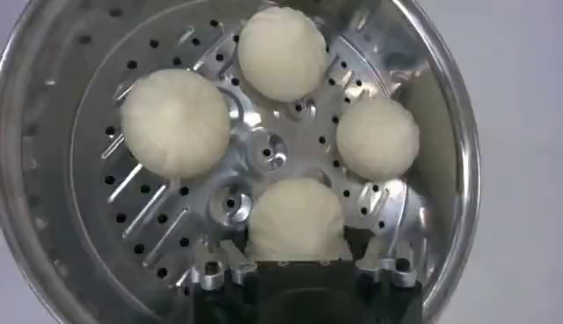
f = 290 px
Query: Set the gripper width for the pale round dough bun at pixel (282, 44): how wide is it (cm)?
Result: 7.0 cm
